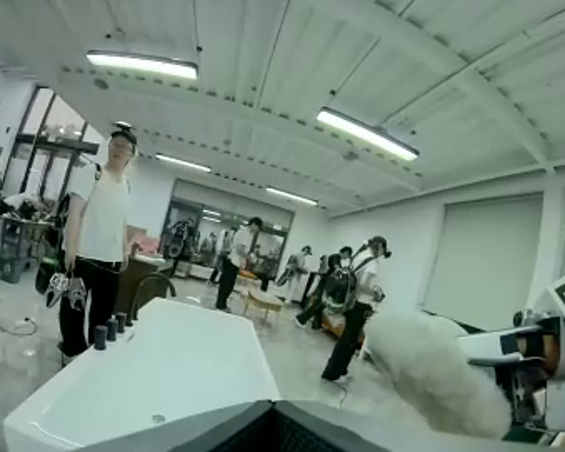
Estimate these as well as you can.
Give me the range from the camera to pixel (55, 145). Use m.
4.950 m.
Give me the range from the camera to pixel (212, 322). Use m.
1.440 m.
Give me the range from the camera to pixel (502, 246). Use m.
2.374 m.
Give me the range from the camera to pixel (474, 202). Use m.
2.929 m.
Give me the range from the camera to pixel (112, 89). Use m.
2.768 m.
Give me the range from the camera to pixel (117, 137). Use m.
1.398 m.
